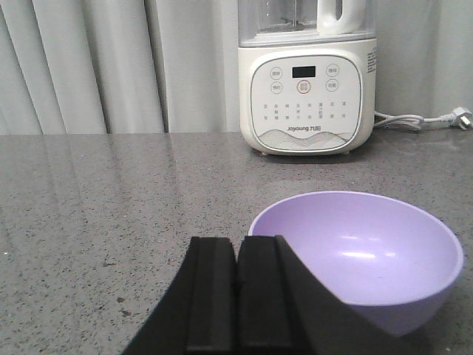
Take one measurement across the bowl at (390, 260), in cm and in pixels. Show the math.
Physical size ~ 13.0 cm
Endpoints: (296, 195), (445, 298)
Apparent size = sqrt((445 - 296)**2 + (298 - 195)**2) = 181 px
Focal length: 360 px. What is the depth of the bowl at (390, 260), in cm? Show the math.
Distance = focal length * physical size / apparent size = 360 * 13.0 / 181 = 25.9 cm
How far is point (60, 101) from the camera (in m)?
0.769
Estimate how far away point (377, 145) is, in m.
0.574
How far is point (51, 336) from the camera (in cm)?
25.7
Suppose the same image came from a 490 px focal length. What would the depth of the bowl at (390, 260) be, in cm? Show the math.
Distance = focal length * physical size / apparent size = 490 * 13.0 / 181 = 35.2 cm
